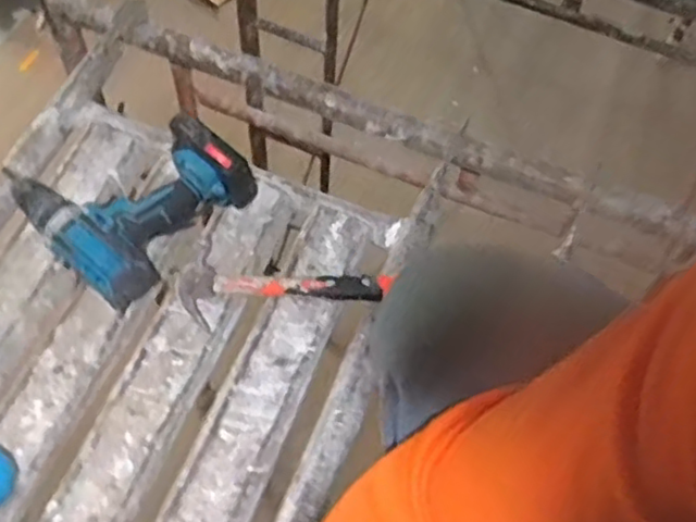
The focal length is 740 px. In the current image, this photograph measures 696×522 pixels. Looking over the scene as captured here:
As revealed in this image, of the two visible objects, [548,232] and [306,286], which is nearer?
[306,286]

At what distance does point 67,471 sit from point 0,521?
0.071m

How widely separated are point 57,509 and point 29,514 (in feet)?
0.101

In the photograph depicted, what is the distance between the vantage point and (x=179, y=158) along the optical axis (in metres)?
0.806

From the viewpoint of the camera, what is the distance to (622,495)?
0.232 m

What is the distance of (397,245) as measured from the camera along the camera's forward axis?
83.3cm

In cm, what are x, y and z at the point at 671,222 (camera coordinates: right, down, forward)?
(38.2, -4.6, 86.9)

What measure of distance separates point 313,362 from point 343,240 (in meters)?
0.146

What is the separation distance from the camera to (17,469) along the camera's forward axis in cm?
70.3

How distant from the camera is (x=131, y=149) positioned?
34.72 inches

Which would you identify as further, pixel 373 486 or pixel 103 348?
pixel 103 348

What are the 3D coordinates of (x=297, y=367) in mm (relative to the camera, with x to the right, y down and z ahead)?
(-53, 110, 765)

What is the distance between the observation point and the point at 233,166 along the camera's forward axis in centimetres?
78.8

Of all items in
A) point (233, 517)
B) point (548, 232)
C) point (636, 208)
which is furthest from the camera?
point (548, 232)

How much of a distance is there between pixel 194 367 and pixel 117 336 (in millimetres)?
93

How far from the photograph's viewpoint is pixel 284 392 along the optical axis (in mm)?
751

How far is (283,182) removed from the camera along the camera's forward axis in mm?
856

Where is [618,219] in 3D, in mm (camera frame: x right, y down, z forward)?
(324, -50, 881)

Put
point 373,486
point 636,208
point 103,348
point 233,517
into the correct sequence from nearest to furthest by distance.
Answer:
point 373,486 < point 233,517 < point 103,348 < point 636,208

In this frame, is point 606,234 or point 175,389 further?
point 606,234

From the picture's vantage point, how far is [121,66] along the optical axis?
4.440 feet

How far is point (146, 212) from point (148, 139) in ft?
0.456

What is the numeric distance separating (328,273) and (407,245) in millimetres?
94
